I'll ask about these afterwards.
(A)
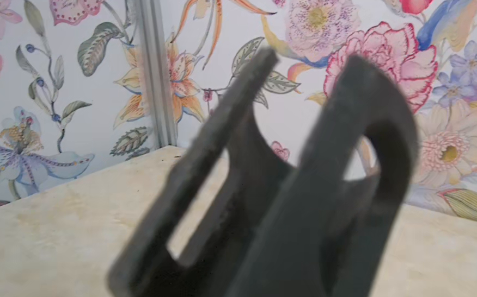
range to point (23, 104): 23.8 inches
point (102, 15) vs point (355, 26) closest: point (355, 26)
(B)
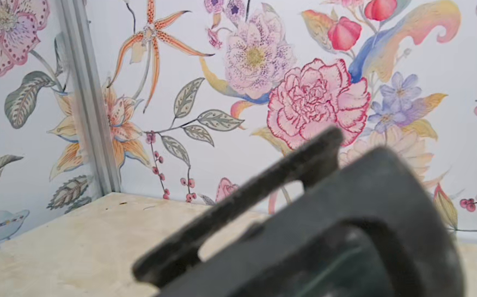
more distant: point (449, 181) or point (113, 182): point (113, 182)
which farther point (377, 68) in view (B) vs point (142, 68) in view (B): point (142, 68) in view (B)
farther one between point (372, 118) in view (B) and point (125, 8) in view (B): point (125, 8) in view (B)
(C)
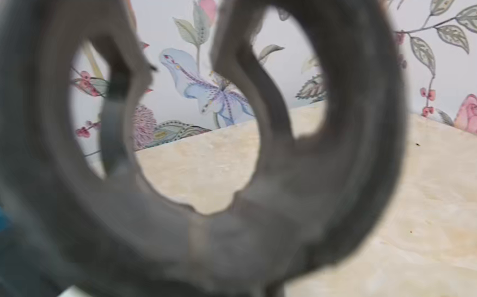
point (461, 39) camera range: 20.3 inches
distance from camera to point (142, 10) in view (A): 28.7 inches
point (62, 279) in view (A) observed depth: 15.0 inches
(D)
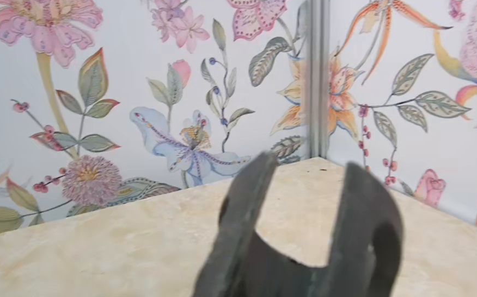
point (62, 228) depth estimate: 21.3 inches
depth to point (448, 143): 20.2 inches
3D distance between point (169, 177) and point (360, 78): 15.1 inches
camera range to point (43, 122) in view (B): 26.5 inches
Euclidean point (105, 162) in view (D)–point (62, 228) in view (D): 5.1 inches
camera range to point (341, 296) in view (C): 10.7 inches
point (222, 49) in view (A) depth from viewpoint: 26.4 inches
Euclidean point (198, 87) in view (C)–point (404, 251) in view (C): 18.4 inches
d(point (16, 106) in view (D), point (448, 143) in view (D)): 24.8 inches
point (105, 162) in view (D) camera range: 25.0 inches
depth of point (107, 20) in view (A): 27.3 inches
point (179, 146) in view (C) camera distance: 24.2 inches
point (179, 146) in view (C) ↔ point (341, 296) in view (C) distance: 15.8 inches
